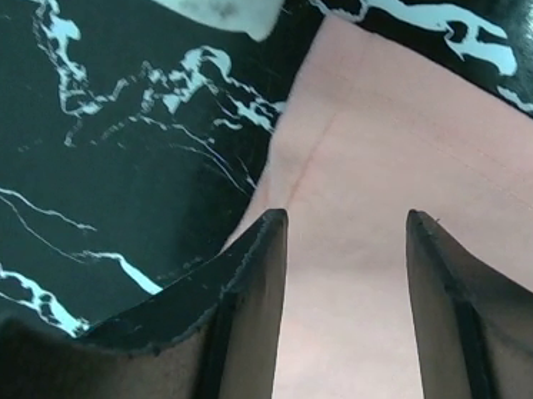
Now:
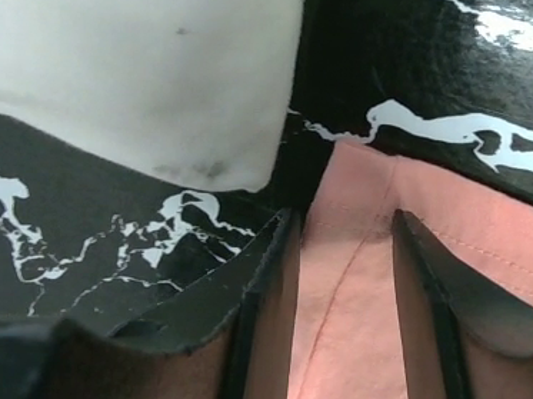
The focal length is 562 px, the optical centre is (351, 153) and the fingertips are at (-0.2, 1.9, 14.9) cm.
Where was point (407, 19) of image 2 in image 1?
out of view
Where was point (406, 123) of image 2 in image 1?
[391, 7]
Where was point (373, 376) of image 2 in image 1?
[339, 232]
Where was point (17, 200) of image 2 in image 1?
[70, 41]
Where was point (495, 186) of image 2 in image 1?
[458, 72]
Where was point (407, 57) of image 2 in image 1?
out of view
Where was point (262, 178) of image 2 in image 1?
[264, 28]
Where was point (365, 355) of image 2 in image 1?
[333, 211]
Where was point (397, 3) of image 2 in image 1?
out of view
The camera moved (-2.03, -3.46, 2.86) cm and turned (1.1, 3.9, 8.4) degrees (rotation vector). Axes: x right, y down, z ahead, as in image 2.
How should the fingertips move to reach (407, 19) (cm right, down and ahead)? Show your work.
Same point in image 1: out of view, so can't triangulate
Depth: about 13.6 cm
Right of the camera = (x - centre x) * depth / focal length = (407 - 351) * 13.6 / 562 = 1.4 cm
Down from the camera = (y - centre y) * depth / focal length = (19 - 153) * 13.6 / 562 = -3.2 cm
From the fingertips = (right, down, depth) - fingertips = (1.4, -3.2, 13.6) - (-0.2, 1.9, 14.9) = (1.6, -5.1, -1.3) cm
Between the fingers? no
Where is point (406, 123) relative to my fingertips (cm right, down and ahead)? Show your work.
Same point in image 1: (391, 7)
Lens distortion: small
Without the rotation = (391, 7) rotated by (-1.1, -3.9, -8.4) degrees = (332, 17)
Disparity in y = 17 - 123 = -106 px
Pixels from centre = 17 - 153 = -136 px
Depth = (focal length * move down - pixels from centre * move ahead) / disparity = (562 * (-3.46) - (-136) * 2.86) / (-106) = (-1944.52 - (-388.96)) / (-106) = -1555.56 / (-106) = 14.7 cm
Right of the camera = (x - centre x) * depth / focal length = (406 - 351) * 14.7 / 562 = 1.4 cm
Down from the camera = (y - centre y) * depth / focal length = (123 - 153) * 14.7 / 562 = -0.8 cm
From the fingertips = (right, down, depth) - fingertips = (1.4, -0.8, 14.7) - (-0.2, 1.9, 14.9) = (1.6, -2.7, -0.2) cm
Between the fingers? no
